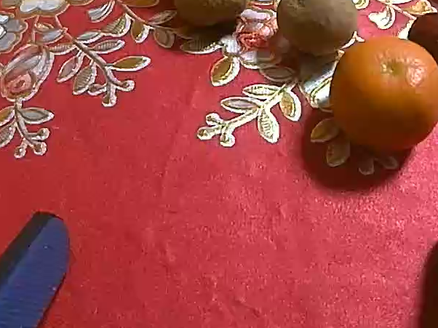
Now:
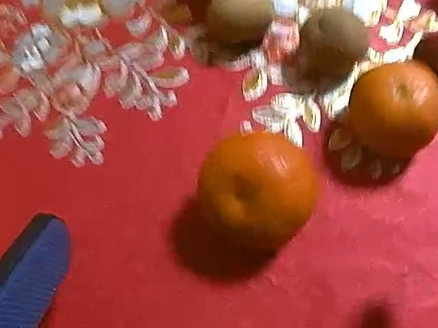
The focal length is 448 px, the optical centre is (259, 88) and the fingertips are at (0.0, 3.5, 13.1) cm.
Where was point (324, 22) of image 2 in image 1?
out of view
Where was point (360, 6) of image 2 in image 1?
out of view
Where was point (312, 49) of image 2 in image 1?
[290, 26]
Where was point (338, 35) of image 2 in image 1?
[320, 9]
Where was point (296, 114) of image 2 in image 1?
[272, 103]
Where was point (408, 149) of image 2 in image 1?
[405, 140]
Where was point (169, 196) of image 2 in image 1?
[119, 191]
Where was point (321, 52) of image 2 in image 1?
[300, 28]
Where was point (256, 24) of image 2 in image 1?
[227, 0]
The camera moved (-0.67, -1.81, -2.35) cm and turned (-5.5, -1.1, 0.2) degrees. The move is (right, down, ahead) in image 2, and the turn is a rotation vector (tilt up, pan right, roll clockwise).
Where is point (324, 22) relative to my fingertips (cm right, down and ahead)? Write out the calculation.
Same point in image 1: out of view, so can't triangulate
Depth ≈ 15.6 cm
Right of the camera = (x - centre x) × depth / focal length = (324 - 259) × 15.6 / 448 = 2.3 cm
Down from the camera = (y - centre y) × depth / focal length = (22 - 88) × 15.6 / 448 = -2.3 cm
Offset = (right, down, depth) - fingertips = (2.3, -2.3, 15.6) - (0.0, 3.5, 13.1) = (2.3, -5.8, 2.5) cm
Between the fingers? no
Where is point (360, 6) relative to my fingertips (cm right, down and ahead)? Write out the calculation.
Same point in image 1: out of view, so can't triangulate
Depth ≈ 18.6 cm
Right of the camera = (x - centre x) × depth / focal length = (360 - 259) × 18.6 / 448 = 4.2 cm
Down from the camera = (y - centre y) × depth / focal length = (6 - 88) × 18.6 / 448 = -3.4 cm
Offset = (right, down, depth) - fingertips = (4.2, -3.4, 18.6) - (0.0, 3.5, 13.1) = (4.2, -6.9, 5.5) cm
Between the fingers? no
